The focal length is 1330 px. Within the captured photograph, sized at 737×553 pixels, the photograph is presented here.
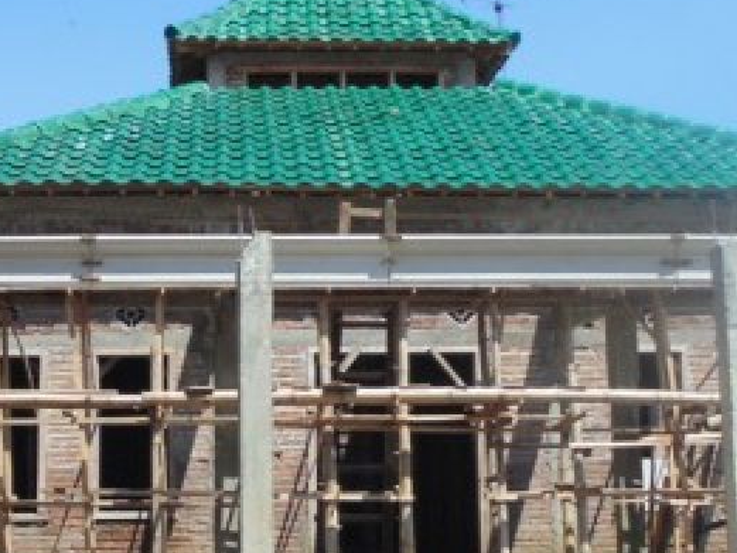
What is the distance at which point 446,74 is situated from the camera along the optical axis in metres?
18.0

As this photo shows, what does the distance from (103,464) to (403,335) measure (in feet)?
15.5

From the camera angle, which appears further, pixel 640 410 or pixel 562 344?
pixel 640 410

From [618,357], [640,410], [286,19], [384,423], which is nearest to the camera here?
[384,423]

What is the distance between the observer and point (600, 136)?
1608 centimetres

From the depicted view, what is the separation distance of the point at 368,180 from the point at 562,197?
217 centimetres

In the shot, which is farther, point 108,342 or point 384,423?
point 108,342

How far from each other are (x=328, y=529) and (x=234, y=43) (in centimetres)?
898

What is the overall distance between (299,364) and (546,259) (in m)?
4.06

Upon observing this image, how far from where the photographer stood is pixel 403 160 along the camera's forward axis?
14.7 meters

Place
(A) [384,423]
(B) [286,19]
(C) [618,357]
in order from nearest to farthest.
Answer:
(A) [384,423]
(C) [618,357]
(B) [286,19]

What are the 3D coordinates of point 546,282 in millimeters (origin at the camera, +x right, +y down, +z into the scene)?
(1442, 49, 10893)

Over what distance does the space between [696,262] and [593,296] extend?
104 cm

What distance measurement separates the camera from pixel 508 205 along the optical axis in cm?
1448

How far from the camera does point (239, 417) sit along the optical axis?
29.0ft

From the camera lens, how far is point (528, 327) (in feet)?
48.2

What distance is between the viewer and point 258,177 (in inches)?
547

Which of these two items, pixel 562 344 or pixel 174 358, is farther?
pixel 174 358

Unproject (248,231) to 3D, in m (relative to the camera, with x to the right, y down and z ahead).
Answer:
(-1.29, -0.48, 14.23)

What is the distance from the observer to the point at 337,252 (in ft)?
35.1

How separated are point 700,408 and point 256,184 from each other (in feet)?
17.2

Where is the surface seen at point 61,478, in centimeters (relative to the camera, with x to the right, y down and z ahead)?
(-324, 213, 1377)

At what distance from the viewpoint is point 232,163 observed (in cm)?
1435
